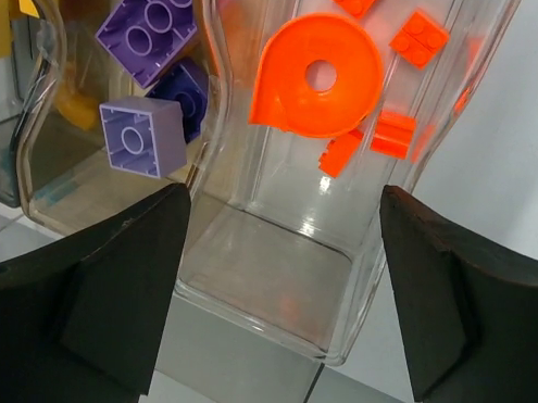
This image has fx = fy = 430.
In the camera image, which way does the gripper travel when it goes straight from the round-edged orange lego seen at (288, 104) over to the purple brick seen at (148, 28): left or right? Answer in JSON.
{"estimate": "left"}
If detections are sorted by top-left-origin y in descending order, which comes first, the round-edged orange lego seen at (288, 104) or the purple brick seen at (148, 28)? Answer in JSON.
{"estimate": "the round-edged orange lego"}
If I push the purple brick seen at (148, 28) from its left side, will it move toward the centre or away from the centre of the photo? Answer in JSON.
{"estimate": "toward the centre"}
